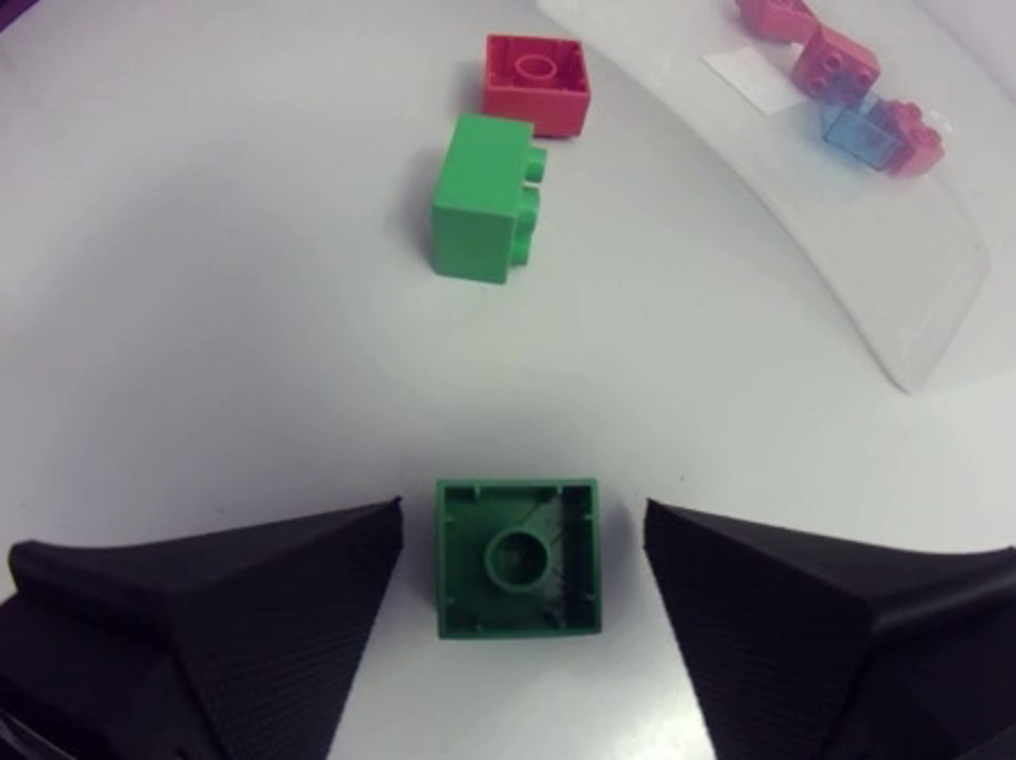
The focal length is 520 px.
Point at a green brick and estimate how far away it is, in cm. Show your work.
Location: (487, 202)
Edge pixels: (436, 191), (537, 207)
Size in the image = sqrt((537 - 436)^2 + (207 - 191)^2) = 102 px
Real size ≈ 2.3 cm
Depth = focal length * real size / size in the image = 520 * 2.3 / 102 = 11.7 cm
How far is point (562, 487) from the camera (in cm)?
10.1
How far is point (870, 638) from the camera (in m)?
0.042
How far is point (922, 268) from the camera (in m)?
0.164
